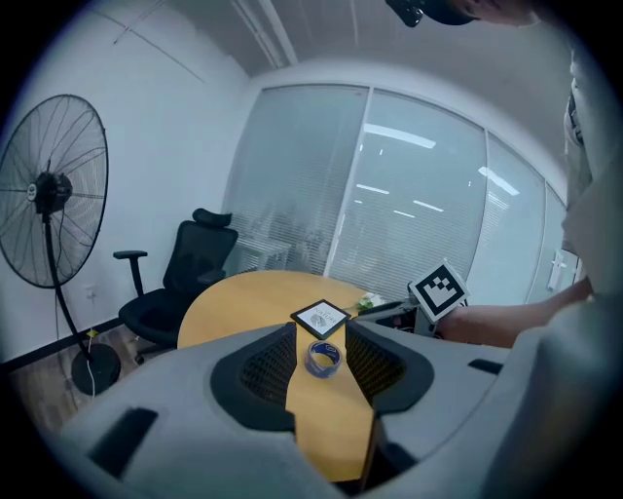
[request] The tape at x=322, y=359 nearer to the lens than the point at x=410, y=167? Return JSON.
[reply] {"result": true}
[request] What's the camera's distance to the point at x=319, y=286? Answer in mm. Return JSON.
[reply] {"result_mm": 843}
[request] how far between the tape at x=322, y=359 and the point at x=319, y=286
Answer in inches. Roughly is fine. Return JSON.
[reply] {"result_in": 20}
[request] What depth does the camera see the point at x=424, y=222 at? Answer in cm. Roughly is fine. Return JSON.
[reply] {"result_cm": 86}
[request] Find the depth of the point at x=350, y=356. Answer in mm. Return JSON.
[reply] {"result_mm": 98}
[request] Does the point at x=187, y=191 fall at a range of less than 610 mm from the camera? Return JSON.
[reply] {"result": false}
